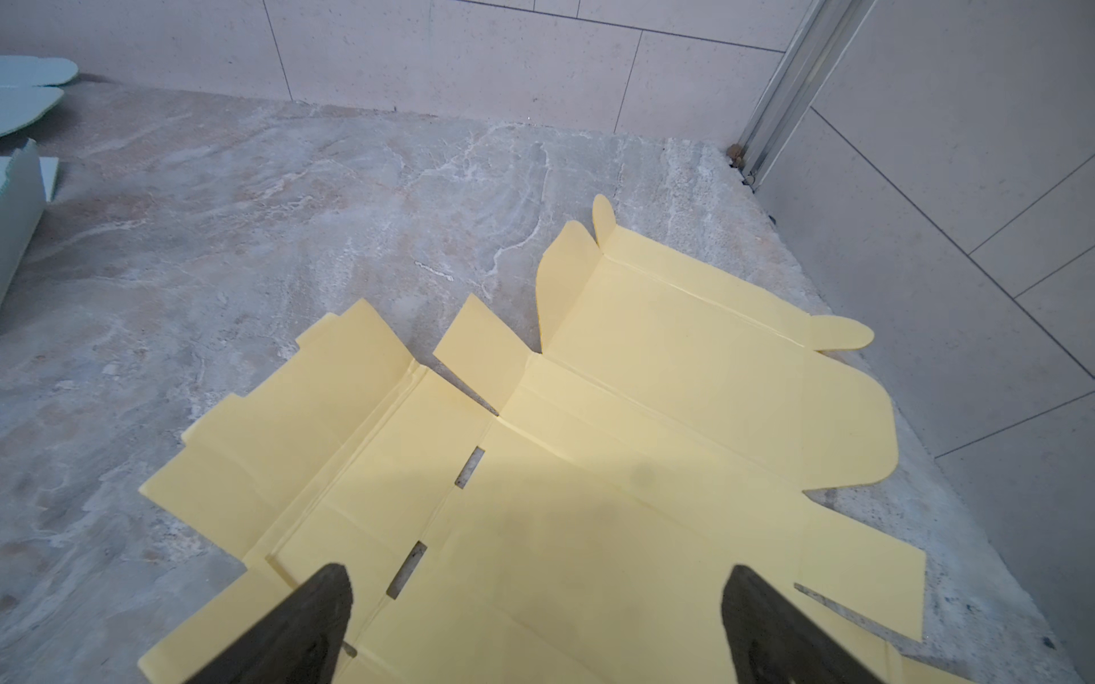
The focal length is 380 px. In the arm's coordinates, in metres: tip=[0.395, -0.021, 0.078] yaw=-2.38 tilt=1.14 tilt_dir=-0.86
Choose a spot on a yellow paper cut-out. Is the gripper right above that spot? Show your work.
Yellow paper cut-out: at (663, 433)
Going straight down, the gripper lands at: (501, 625)
Gap right in the picture ≈ 0.078 m
Gap up in the picture ≈ 0.076 m
Picture right, in the arm's axes = (cos(yaw), sin(yaw)) = (cos(-2.38), sin(-2.38)) = (-0.724, -0.690)
Picture up, in the arm's axes = (-sin(yaw), cos(yaw)) = (0.690, -0.724)
Move = gap right × picture right + gap up × picture up = 0.078 × (-0.724, -0.690) + 0.076 × (0.690, -0.724) = (-0.004, -0.109) m
New position = tip + move = (0.395, -0.021) + (-0.004, -0.109) = (0.391, -0.130) m
Length of the move = √((-0.004)² + (-0.109)²) = 0.109 m
Lined up (within 0.02 m)? 0.109 ≥ 0.02, so no
